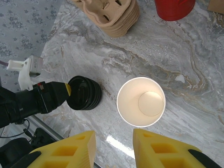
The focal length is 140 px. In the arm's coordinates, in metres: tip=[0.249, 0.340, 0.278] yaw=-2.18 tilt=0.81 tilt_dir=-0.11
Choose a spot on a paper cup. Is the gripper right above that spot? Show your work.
Paper cup: at (141, 101)
Going straight down, the gripper lands at: (163, 122)
Error right in the image ~ -0.047 m
Error up in the image ~ 0.052 m
Image right, in the arm's axes = (cos(yaw), sin(yaw)) = (cos(-2.18), sin(-2.18)) = (-0.572, -0.820)
Image up, in the arm's axes = (-sin(yaw), cos(yaw)) = (0.820, -0.572)
Move = error right * image right + error up * image up = -0.047 * (-0.572, -0.820) + 0.052 * (0.820, -0.572) = (0.070, 0.009) m
Goal = tip + move = (0.249, 0.340) + (0.070, 0.009) = (0.319, 0.349) m
Length of the move = sqrt(0.070**2 + 0.009**2) = 0.071 m
Lined up (within 0.02 m)? 0.071 >= 0.02, so no
